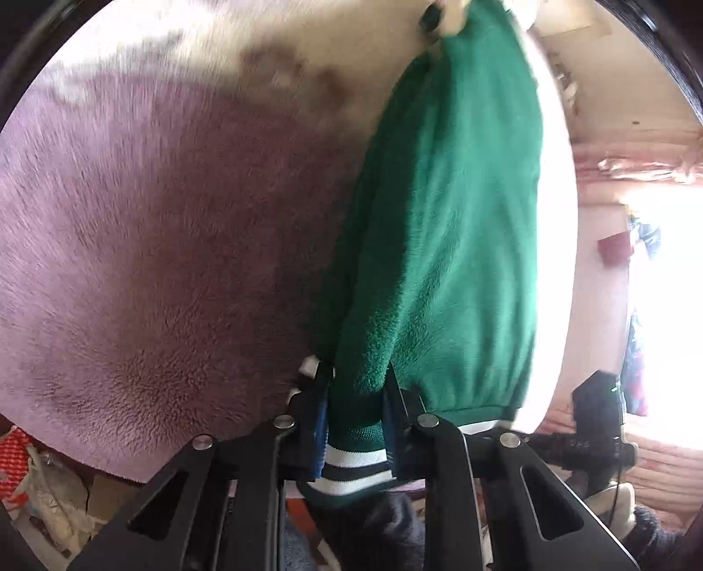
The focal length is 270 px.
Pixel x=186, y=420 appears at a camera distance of 12.7 cm.
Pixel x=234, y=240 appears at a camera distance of 13.8 cm.
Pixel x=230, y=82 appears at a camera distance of 12.1 cm.
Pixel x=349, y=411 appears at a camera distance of 10.1 cm.
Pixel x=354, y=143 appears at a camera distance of 17.4 cm.
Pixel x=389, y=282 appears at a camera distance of 10.7 cm.
